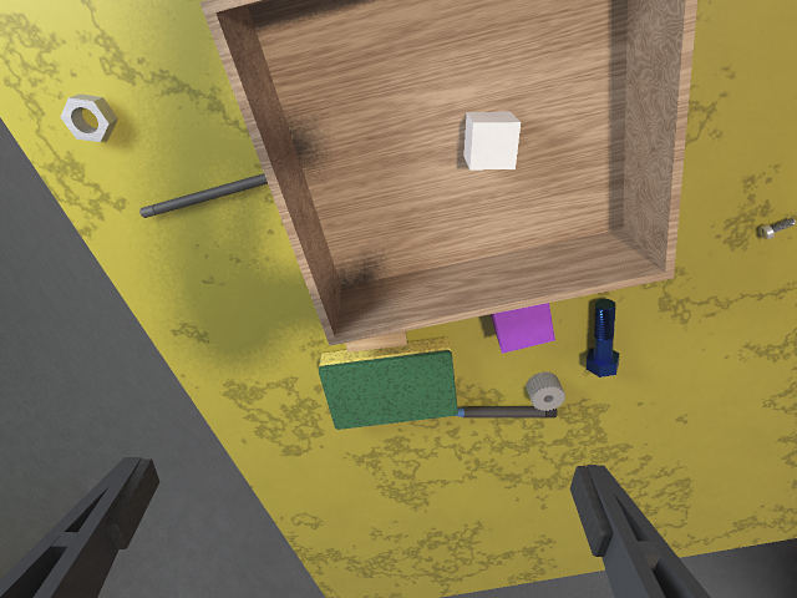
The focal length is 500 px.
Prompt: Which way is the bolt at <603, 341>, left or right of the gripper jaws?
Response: right

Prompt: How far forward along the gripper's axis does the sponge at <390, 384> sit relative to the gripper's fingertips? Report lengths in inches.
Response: 10.3

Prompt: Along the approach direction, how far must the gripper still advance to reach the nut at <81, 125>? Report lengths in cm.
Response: 26.8

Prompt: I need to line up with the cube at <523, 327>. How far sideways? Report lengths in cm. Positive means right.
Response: 10.2

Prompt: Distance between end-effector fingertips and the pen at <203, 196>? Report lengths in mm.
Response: 303

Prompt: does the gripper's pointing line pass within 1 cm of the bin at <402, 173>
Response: No

